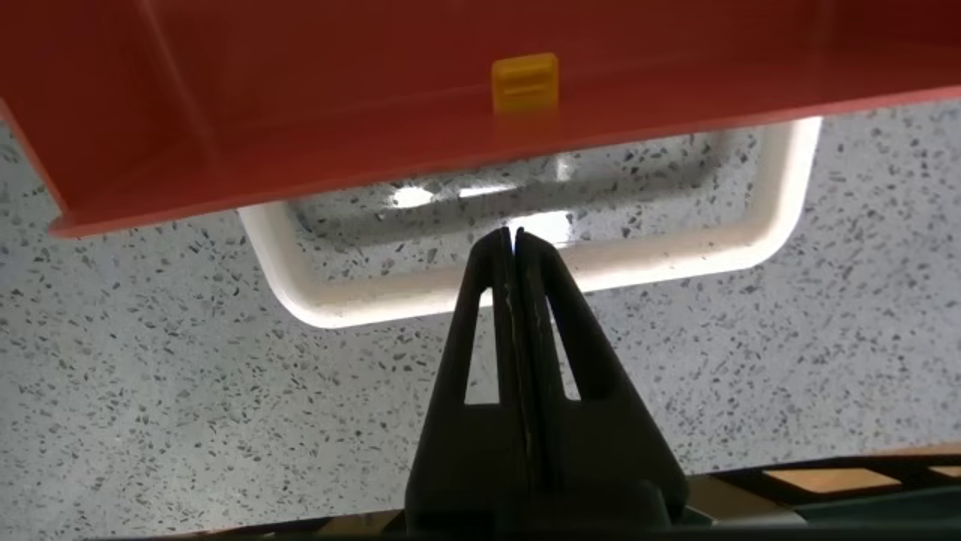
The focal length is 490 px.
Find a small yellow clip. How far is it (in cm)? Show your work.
Location: (524, 83)
Endpoints: (491, 84), (557, 84)
Span in pixels = 557 - 491 = 66 px
True span ≈ 1.5 cm
Distance = focal length * true span / span in pixels = 490 * 1.5 / 66 = 11.1 cm
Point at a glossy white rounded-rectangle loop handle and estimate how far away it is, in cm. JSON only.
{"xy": [607, 266], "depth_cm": 13.8}
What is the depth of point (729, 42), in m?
0.141
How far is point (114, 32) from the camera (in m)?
0.115
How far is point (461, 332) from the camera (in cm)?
10.0
